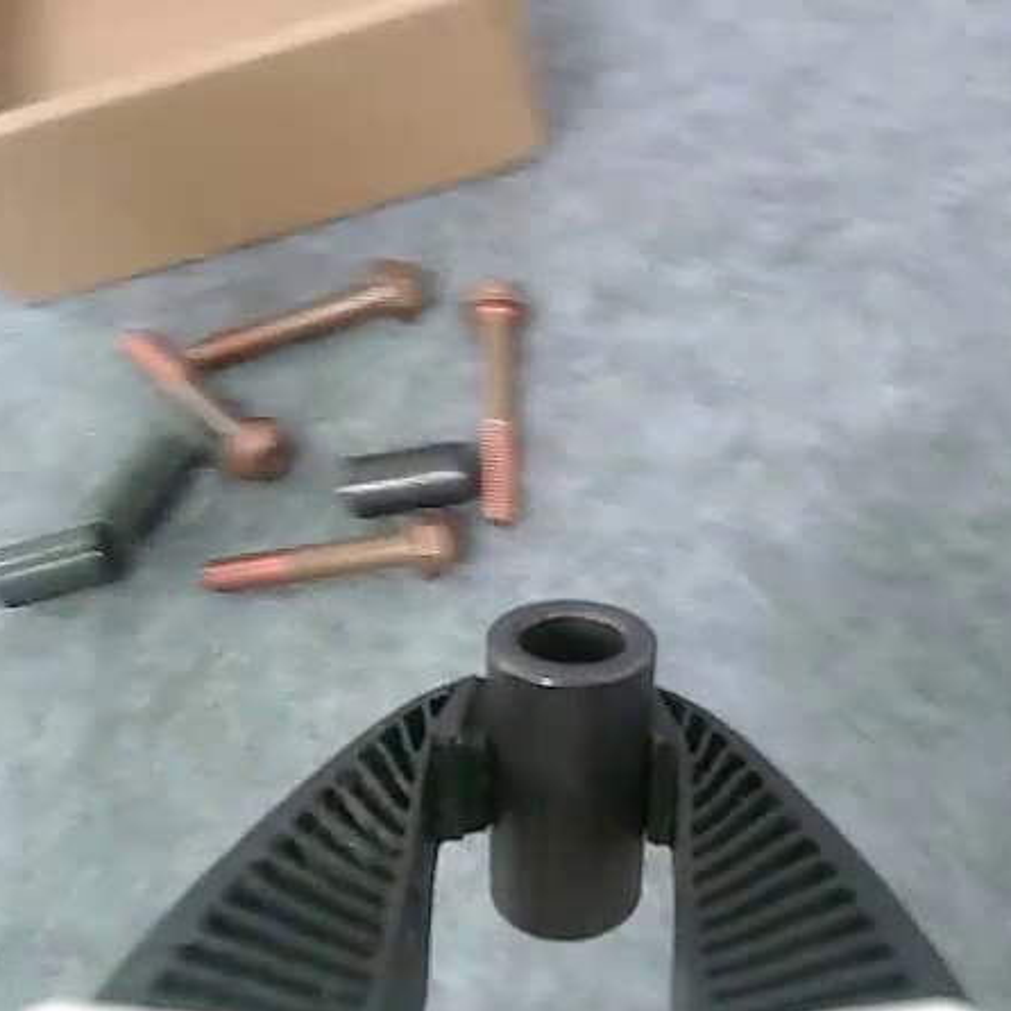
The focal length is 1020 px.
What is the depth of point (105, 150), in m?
0.29
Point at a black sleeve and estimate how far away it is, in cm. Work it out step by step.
Location: (563, 828)
Edge pixels: (552, 939), (577, 602)
Span in the image = sqrt((577 - 552)^2 + (939 - 602)^2) = 338 px
Physical span: about 4.3 cm
Distance from the camera = focal length * physical span / span in the image = 1020 * 4.3 / 338 = 13.0 cm
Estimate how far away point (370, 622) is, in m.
0.29
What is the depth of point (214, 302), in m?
0.33
